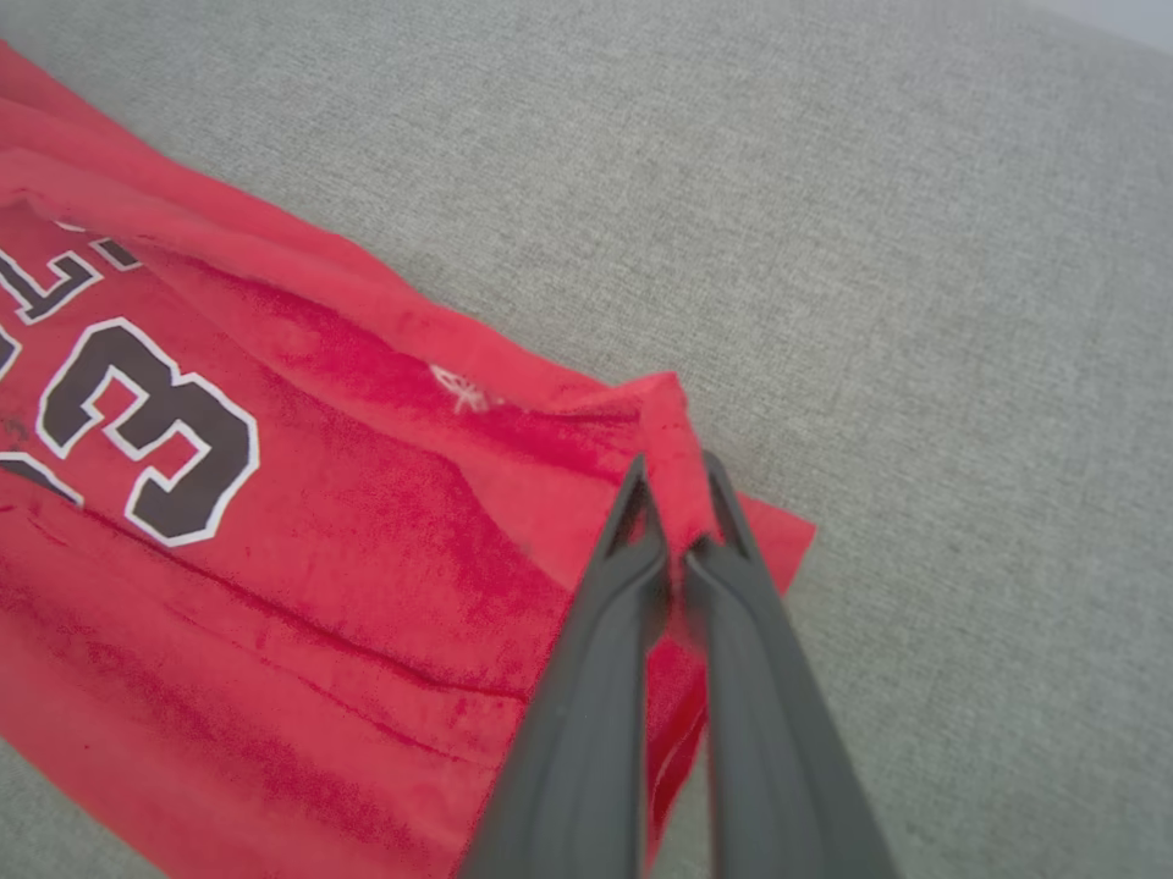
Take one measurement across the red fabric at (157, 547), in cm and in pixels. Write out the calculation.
Physical size ≈ 16.9 cm
Edges: (42, 771), (321, 229)
Size in the image = sqrt((321 - 42)^2 + (771 - 229)^2) = 610 px
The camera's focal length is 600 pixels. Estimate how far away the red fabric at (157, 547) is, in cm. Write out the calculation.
Distance from the camera = focal length * physical size / size in the image = 600 * 16.9 / 610 = 16.6 cm
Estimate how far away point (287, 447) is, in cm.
17.0
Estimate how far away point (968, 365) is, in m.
0.182
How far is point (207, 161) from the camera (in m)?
0.208
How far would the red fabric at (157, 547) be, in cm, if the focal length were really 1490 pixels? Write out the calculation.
Distance from the camera = focal length * physical size / size in the image = 1490 * 16.9 / 610 = 41.3 cm
